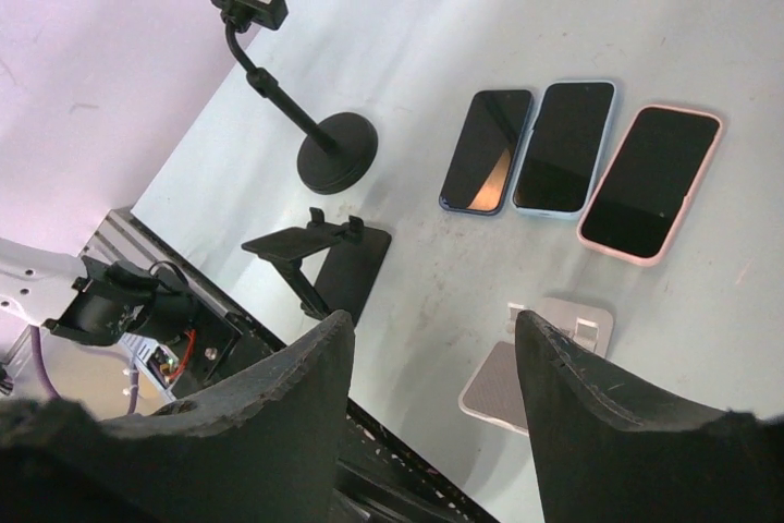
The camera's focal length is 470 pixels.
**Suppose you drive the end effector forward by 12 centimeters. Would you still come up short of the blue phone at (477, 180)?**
Yep

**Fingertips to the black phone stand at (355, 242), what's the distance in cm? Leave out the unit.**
34.0

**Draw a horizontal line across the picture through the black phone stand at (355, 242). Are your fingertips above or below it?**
Below

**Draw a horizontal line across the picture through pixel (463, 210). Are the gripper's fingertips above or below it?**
Below

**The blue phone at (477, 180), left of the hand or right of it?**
right

